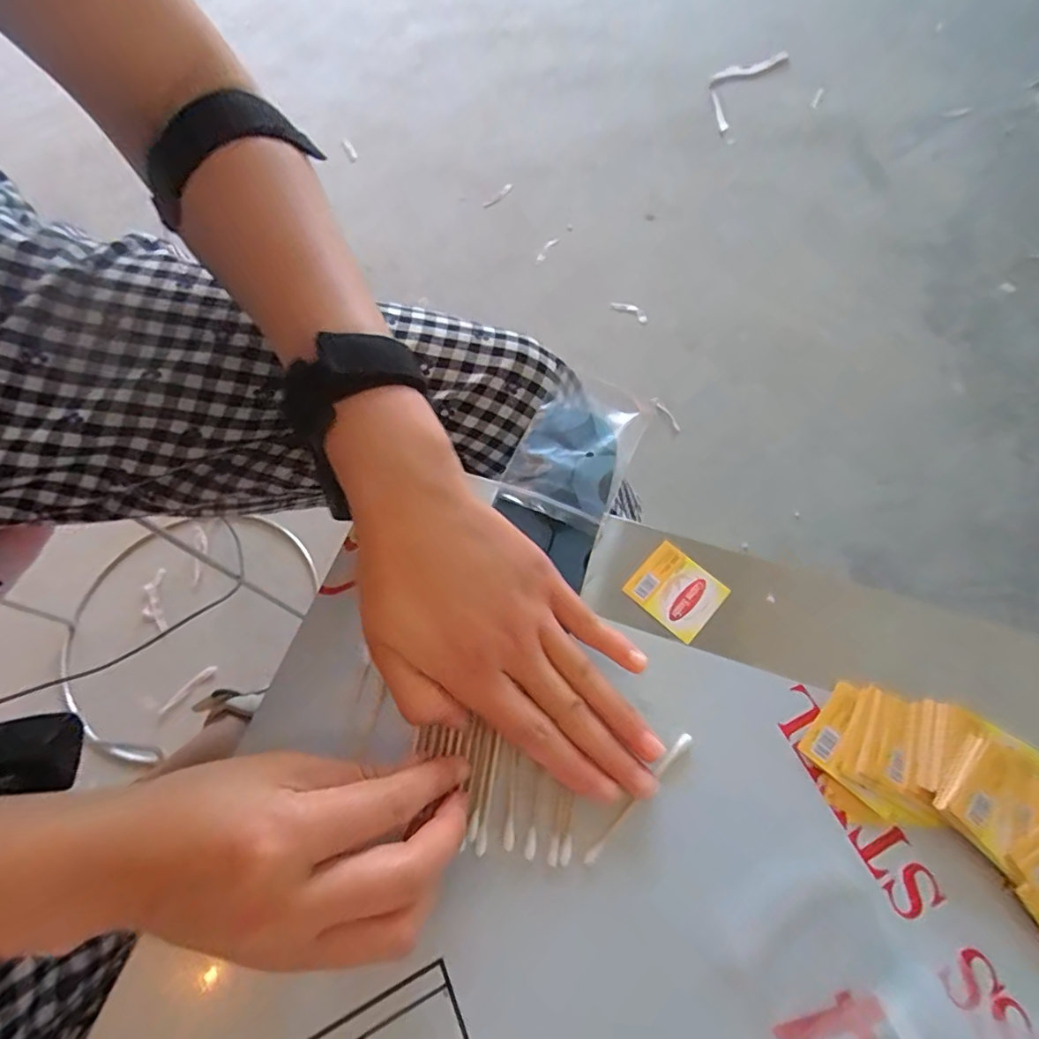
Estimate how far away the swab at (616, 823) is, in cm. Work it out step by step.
Edges: (690, 735), (583, 862)
Real size ≈ 7.4 cm
Apparent size = √((690 − 583)² + (862 − 735)²) = 166 px
Focal length ≈ 540 px
Depth = focal length × real size ÷ apparent size = 540 × 7.4 ÷ 166 = 24.1 cm
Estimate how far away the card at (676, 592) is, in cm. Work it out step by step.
Edges: (641, 563), (711, 619)
Real size ≈ 4.7 cm
Apparent size = √((711 − 641)² + (619 − 563)²) = 90 px
Depth = focal length × real size ÷ apparent size = 540 × 4.7 ÷ 90 = 28.2 cm
